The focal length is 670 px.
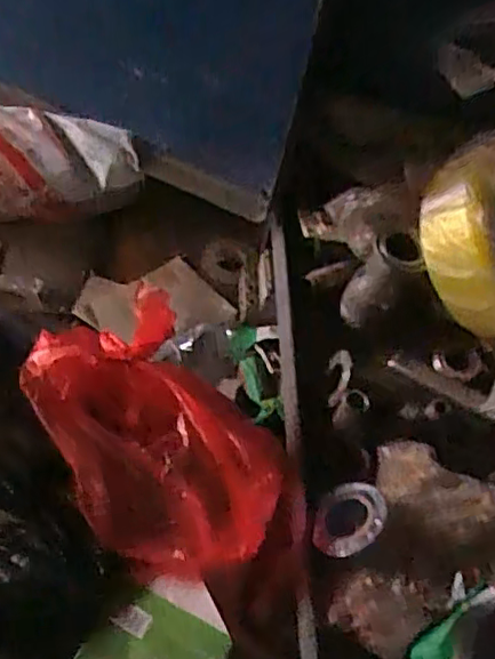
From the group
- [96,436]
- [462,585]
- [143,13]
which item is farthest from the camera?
[143,13]

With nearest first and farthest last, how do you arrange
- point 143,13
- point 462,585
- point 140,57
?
point 462,585 → point 143,13 → point 140,57

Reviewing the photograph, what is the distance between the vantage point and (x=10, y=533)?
1.600ft

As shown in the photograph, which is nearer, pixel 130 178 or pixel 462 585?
pixel 462 585

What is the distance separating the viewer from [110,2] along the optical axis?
56.2 cm

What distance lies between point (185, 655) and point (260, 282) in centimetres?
36.5

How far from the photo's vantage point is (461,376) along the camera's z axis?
610 mm

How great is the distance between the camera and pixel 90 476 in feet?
1.569

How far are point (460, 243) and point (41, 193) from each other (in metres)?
0.381

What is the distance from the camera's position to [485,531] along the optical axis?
0.497 meters

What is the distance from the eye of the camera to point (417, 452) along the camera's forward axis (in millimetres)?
530

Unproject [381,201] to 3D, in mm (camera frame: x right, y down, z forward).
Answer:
(109, -104, 606)

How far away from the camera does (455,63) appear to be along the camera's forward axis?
2.043ft

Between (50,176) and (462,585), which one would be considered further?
(50,176)

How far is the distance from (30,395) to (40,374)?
0.063 feet

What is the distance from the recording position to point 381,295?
2.004 feet

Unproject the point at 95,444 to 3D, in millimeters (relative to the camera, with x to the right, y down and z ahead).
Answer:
(-112, 85, 481)

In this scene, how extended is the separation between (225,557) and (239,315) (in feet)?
0.980

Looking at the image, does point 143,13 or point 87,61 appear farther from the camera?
point 87,61

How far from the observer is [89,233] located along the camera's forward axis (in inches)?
29.51

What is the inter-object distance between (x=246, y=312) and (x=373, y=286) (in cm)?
13.2

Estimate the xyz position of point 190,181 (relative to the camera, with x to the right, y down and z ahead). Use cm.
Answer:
(-5.8, -14.3, 68.1)

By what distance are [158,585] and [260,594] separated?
0.260ft
